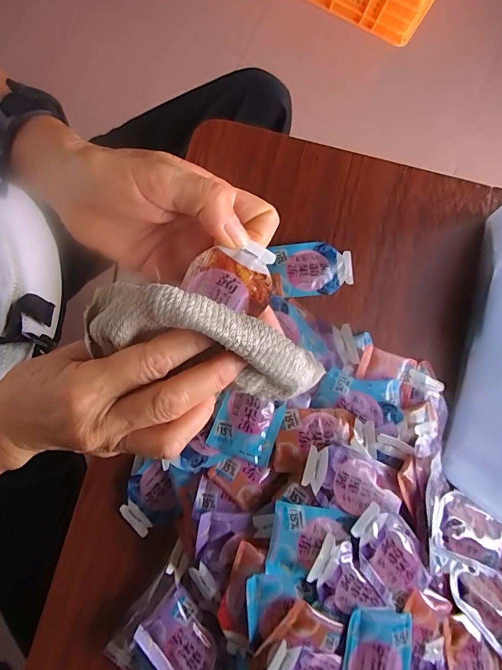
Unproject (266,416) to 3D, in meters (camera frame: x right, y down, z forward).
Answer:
(0.008, 0.061, 0.309)

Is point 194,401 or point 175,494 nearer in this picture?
point 194,401

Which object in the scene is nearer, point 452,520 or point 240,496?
point 240,496

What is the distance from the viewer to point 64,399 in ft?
0.610

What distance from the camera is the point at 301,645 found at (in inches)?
11.42

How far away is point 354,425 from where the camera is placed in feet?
1.066

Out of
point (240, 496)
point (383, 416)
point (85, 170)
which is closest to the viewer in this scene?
point (85, 170)

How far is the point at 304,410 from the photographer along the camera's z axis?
1.058ft

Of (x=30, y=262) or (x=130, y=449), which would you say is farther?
(x=30, y=262)

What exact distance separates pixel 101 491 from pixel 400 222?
352 mm

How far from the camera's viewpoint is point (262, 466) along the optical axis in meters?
0.311

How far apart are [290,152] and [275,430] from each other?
259 millimetres

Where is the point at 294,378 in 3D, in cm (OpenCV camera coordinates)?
(2.0, 2.1, 21.4)

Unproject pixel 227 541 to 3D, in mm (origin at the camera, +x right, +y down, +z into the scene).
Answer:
(-21, 146, 293)

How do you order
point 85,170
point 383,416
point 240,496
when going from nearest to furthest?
point 85,170, point 240,496, point 383,416

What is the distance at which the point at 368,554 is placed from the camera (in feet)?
0.994

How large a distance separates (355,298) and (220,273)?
18.9 centimetres

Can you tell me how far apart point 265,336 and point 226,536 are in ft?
0.575

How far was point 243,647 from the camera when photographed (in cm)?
29.9

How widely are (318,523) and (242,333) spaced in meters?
0.177

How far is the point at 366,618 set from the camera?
0.301m

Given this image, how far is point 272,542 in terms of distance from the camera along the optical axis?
28.9cm

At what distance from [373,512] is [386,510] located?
0.012 metres
